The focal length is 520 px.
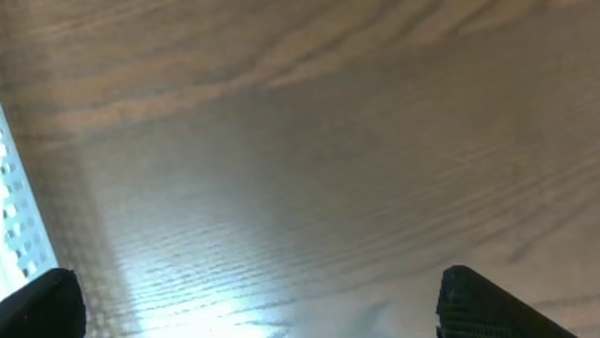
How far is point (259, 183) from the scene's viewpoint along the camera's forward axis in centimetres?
38.8

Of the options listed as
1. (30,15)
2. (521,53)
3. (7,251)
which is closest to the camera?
(7,251)

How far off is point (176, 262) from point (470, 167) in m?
0.232

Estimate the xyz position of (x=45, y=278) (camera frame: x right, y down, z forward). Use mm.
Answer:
(-43, 18, 84)

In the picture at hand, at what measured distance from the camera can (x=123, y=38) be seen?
363 mm

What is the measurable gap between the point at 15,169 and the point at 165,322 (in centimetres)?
16.1

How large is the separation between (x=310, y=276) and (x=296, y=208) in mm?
54

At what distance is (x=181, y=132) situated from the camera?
0.377m

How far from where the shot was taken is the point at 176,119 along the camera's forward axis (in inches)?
14.77

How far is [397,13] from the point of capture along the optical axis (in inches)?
14.93

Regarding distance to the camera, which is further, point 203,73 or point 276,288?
point 276,288

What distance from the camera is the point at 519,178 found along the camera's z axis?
0.406 meters

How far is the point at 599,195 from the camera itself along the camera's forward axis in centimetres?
41.4

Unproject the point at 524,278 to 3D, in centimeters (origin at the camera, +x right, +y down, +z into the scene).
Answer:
(16.9, 8.2, 41.8)

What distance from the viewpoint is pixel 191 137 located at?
37.8cm

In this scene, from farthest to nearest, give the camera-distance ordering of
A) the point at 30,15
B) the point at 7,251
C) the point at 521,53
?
the point at 521,53
the point at 30,15
the point at 7,251

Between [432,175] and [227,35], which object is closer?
[227,35]

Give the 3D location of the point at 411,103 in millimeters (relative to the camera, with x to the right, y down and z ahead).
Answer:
(82, -49, 390)

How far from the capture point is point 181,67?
37.0 cm

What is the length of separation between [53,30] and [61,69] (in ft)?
0.094

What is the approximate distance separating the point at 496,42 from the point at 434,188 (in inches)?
4.64

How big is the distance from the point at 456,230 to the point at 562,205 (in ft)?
0.272

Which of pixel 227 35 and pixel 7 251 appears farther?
pixel 227 35
